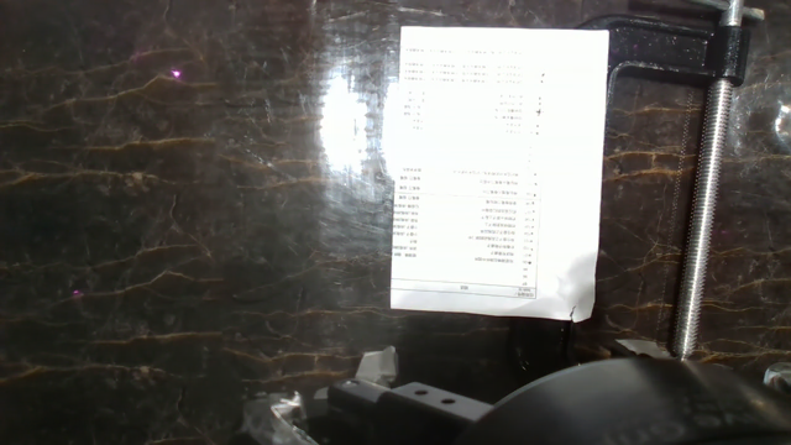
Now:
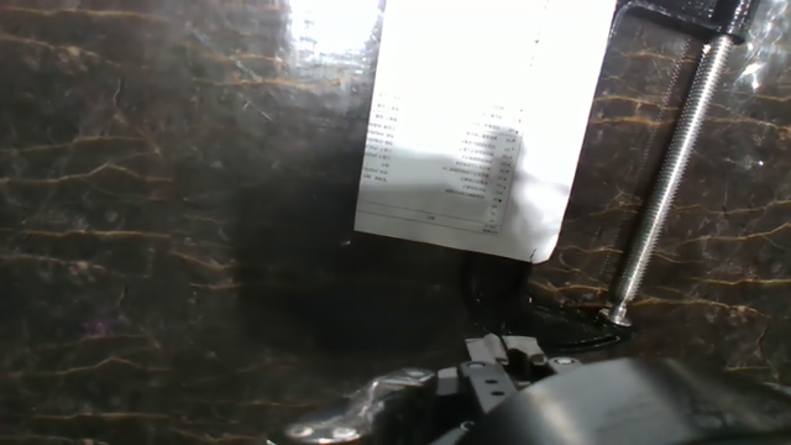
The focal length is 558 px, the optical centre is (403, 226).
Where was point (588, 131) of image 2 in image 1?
[606, 188]
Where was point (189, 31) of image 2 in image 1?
[232, 147]
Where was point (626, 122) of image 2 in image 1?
[644, 175]
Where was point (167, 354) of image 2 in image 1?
out of view
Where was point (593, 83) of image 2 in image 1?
[600, 143]
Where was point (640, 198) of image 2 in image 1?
[678, 247]
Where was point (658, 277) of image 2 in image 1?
[717, 329]
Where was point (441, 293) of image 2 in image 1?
[488, 367]
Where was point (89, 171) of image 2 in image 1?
[151, 279]
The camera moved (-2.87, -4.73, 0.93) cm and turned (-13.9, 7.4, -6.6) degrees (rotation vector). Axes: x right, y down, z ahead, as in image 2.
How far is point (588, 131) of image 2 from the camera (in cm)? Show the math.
Same point in image 1: (606, 188)
Lens distortion: small
Without the rotation = (606, 188) rotated by (13.9, -7.4, 6.6) degrees = (545, 71)
Parallax in y = 71 − 131 = -60 px
Pixels from centre = 71 − 226 = -155 px
Depth = (focal length × move down − pixels from centre × move ahead) ÷ parallax = (558 × (-4.73) − (-155) × 0.93) ÷ (-60) = (-2639.34 − (-144.15)) ÷ (-60) = -2495.19 ÷ (-60) = 41.6 cm
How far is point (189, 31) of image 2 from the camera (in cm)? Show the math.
Same point in image 1: (232, 147)
Lens distortion: small
Without the rotation = (232, 147) rotated by (13.9, -7.4, 6.6) degrees = (153, -34)
Parallax in y = -34 − 31 = -65 px
Pixels from centre = -34 − 226 = -260 px
Depth = (focal length × move down − pixels from centre × move ahead) ÷ parallax = (558 × (-4.73) − (-260) × 0.93) ÷ (-65) = (-2639.34 − (-241.8)) ÷ (-65) = -2397.54 ÷ (-65) = 36.9 cm
